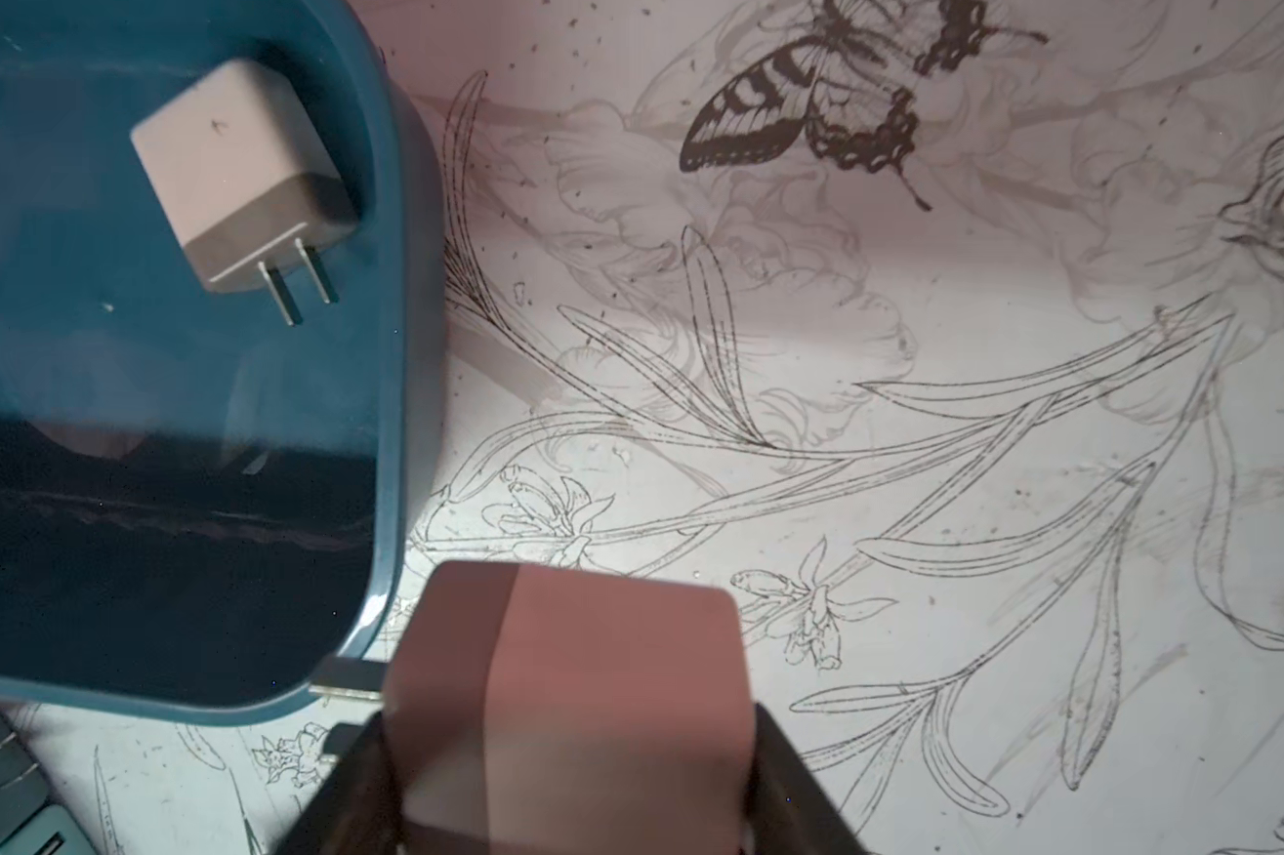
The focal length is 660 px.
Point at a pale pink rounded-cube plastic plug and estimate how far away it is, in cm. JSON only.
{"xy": [572, 718], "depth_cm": 8.0}
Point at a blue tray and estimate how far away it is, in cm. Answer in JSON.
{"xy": [12, 467], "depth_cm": 22.8}
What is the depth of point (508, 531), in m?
0.210
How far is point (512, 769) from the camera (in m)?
0.083
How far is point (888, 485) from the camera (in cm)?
19.2
